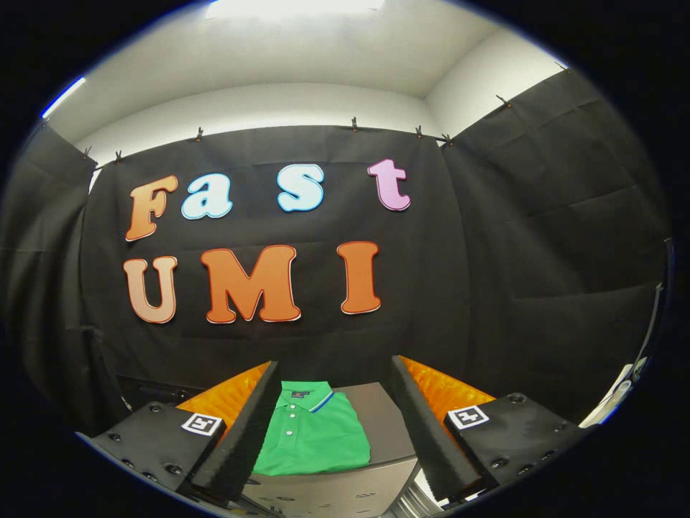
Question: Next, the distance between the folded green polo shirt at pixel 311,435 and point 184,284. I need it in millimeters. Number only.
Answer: 784

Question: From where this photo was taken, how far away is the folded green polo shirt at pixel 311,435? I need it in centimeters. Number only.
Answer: 28.5

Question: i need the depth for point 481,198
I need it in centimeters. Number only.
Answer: 95.9

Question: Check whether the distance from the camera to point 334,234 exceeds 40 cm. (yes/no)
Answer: yes

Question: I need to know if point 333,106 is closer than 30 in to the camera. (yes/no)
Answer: no

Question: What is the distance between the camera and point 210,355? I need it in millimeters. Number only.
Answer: 738

